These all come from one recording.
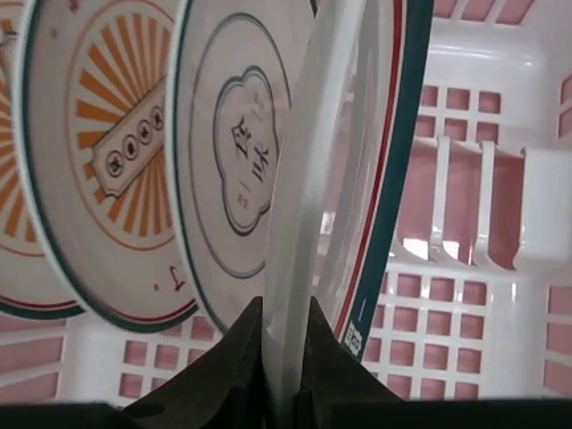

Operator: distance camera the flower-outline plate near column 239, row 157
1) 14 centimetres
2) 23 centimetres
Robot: 2)
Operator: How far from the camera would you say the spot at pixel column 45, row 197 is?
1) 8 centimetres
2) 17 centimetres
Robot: 2)
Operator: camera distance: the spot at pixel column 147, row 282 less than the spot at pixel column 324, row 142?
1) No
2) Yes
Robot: 1)
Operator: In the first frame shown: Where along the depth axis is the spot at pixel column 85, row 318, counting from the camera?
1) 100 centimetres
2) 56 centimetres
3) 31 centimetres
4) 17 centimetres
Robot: 3)
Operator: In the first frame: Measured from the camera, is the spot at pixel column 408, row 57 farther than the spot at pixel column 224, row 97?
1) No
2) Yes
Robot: 1)
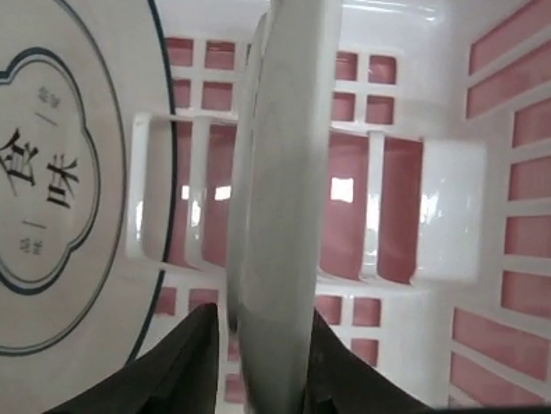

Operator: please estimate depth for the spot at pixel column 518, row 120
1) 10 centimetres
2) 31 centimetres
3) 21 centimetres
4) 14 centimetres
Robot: 3)
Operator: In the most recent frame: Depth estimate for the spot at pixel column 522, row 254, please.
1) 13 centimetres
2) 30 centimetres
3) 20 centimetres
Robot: 3)
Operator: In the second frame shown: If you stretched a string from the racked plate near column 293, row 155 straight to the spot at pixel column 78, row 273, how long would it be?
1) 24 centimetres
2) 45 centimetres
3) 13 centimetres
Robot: 3)
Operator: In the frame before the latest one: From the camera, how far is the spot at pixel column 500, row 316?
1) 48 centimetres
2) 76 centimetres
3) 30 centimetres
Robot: 3)
